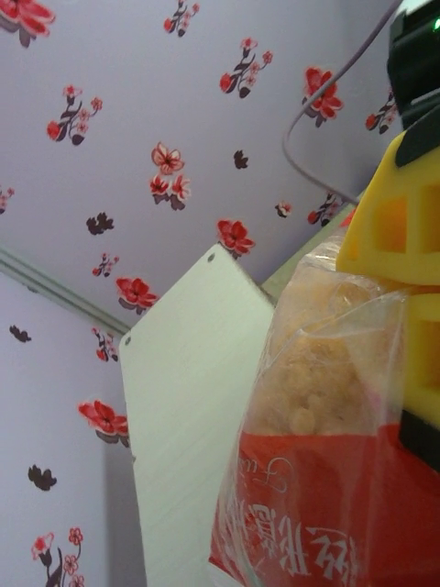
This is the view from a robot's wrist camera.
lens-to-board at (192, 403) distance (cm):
33.6
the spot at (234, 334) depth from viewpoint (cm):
35.1
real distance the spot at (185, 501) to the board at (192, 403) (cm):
8.3
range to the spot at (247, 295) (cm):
37.1
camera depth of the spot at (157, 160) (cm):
74.1
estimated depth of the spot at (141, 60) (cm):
64.5
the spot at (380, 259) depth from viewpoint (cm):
7.4
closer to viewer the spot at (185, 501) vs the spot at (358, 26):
spot at (185, 501)
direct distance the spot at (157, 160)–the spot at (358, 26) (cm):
48.0
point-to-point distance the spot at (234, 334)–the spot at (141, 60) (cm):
56.7
